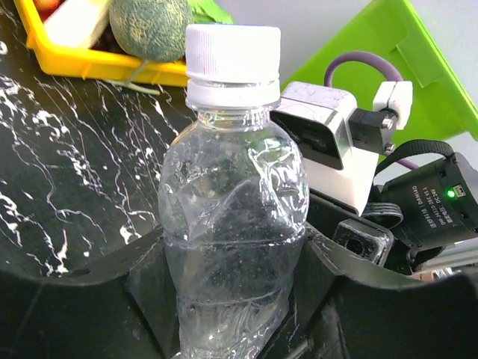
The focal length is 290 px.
From this photo, how wide is the white cap in centimeters?
=> 2.9
Estimate the camera's range to the white cap. Use centimeters.
=> 8.4
How far is the bottle at [233, 194] away from the melon at [148, 28] in centimeters?
=> 38.5
